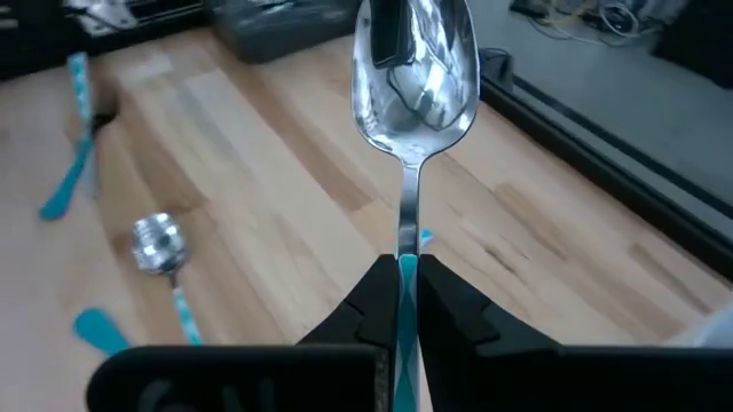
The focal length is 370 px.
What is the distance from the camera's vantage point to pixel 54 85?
0.415 m

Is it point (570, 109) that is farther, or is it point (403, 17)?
point (570, 109)

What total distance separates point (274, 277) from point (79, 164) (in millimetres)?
230

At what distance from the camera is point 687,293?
0.989ft

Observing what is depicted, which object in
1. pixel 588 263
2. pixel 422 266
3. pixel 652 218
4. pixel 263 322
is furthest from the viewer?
pixel 652 218

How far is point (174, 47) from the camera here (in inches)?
18.63

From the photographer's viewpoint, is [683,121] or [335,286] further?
[683,121]

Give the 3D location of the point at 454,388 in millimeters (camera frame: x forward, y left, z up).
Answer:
(75, -16, -37)

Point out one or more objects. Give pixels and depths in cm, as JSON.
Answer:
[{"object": "spoon", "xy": [415, 69], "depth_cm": 13.1}]

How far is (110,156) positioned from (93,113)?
0.069m

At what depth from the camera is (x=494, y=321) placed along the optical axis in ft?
0.220

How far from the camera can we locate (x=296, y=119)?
1.326ft

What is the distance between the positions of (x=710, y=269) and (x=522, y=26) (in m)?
2.335

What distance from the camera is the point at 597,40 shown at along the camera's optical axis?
86.67 inches

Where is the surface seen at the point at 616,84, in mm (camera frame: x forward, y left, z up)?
(1938, -1282, 644)

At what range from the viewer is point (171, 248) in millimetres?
289

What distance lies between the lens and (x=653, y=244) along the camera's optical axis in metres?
0.329

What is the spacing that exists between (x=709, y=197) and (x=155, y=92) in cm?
193.1
